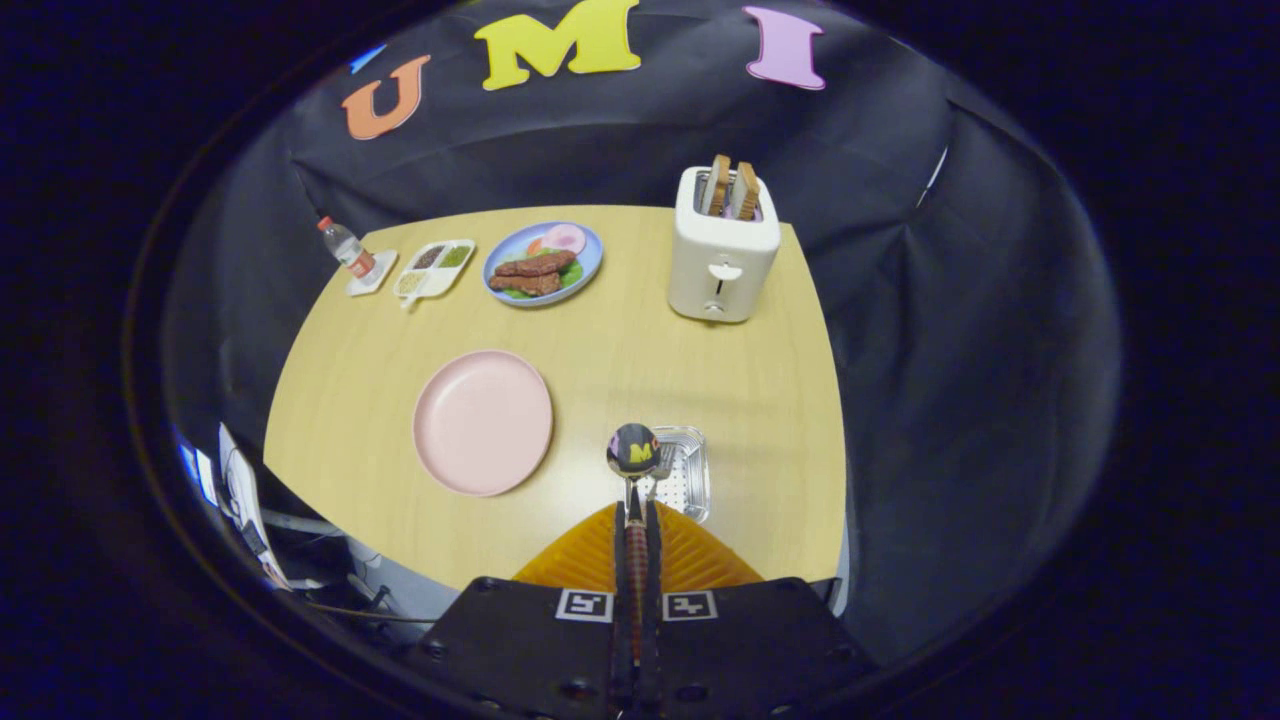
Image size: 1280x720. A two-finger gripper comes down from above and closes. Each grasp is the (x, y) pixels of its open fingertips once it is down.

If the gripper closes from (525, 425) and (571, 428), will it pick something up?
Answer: Yes

